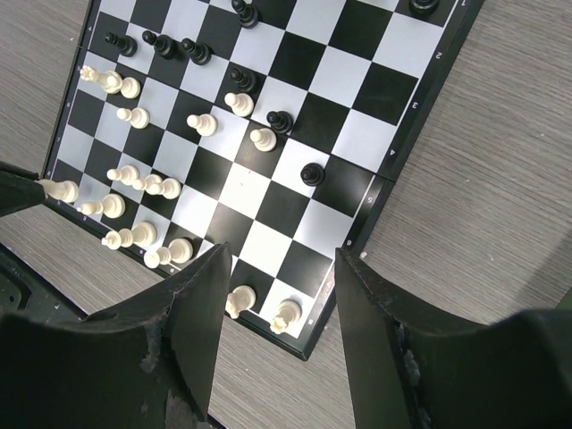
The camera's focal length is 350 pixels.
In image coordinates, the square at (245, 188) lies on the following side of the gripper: left.
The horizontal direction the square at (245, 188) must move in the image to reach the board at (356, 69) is right.
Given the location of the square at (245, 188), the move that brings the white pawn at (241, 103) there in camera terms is 0.1 centimetres to the right, 5.6 centimetres down and 1.5 centimetres forward.
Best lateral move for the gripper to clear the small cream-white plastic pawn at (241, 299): right.
